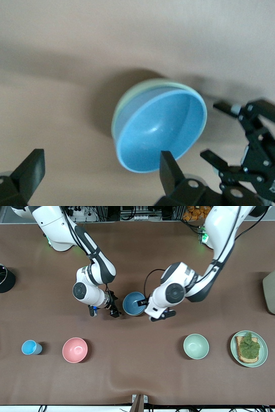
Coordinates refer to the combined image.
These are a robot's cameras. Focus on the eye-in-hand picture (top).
Need depth of the blue bowl at pixel (x=161, y=133) from the camera. Use mm. Just the number.
317

Relative to the TCP, is the green bowl at pixel (x=152, y=83) off to the right? Answer yes or no.
Yes

How far left or right of the fingertips is the blue bowl at pixel (x=161, y=133) in mm?
86 right

What's the remaining forward stroke to the green bowl at pixel (x=152, y=83) in mm? Just the number.
97

Teleop question: on the wrist feed, do I drive up or down to aim at the green bowl at pixel (x=152, y=83)?
up

